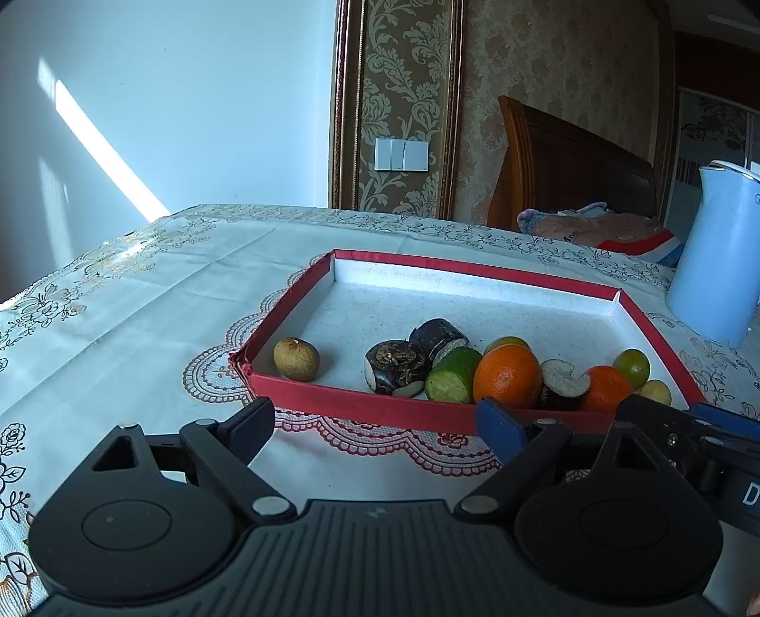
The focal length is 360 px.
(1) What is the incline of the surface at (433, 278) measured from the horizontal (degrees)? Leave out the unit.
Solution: 78
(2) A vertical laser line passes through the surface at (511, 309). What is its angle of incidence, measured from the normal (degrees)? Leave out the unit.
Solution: 3
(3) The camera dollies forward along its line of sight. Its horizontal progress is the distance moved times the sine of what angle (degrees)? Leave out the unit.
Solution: 61
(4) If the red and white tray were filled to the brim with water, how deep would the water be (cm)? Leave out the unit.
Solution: 3.1
